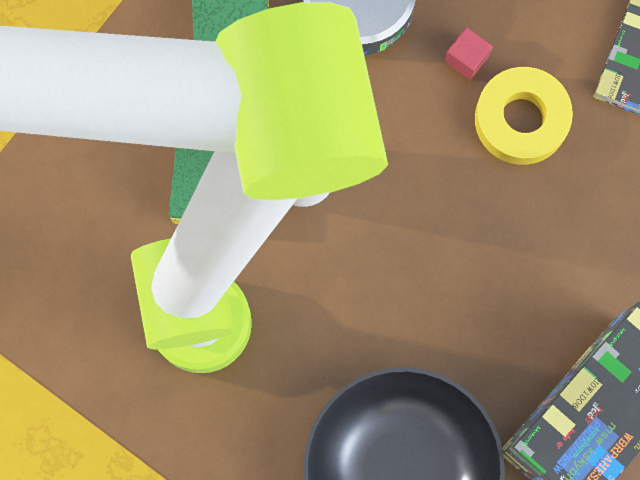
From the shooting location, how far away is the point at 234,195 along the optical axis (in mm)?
597

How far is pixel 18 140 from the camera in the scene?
3.447 ft

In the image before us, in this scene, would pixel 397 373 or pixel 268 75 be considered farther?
pixel 397 373

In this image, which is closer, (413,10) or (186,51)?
(186,51)

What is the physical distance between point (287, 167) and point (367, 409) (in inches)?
20.46

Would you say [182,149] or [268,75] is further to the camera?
[182,149]

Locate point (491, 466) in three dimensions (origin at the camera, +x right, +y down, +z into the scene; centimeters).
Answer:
(11.9, 15.8, 97.4)

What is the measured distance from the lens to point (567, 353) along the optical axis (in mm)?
1019

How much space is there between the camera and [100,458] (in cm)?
169.1

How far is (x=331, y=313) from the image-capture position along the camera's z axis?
1.025 meters

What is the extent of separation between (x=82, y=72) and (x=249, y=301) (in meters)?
0.506

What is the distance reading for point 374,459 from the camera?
1.000 metres

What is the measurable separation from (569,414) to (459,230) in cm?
17.4

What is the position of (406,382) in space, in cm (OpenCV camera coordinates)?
(6.1, 10.1, 98.9)

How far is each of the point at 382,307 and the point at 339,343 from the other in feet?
0.135

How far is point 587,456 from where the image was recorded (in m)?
0.926

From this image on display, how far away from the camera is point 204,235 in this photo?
26.54 inches

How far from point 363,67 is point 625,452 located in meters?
0.487

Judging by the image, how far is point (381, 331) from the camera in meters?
1.022

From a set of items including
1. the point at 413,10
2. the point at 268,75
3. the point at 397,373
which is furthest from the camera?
the point at 413,10

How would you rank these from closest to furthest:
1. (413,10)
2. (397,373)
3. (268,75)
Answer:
(268,75)
(397,373)
(413,10)

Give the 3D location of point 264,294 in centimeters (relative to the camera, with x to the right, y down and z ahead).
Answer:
(-4.1, 4.0, 102.8)

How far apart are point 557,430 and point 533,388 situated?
0.284 feet
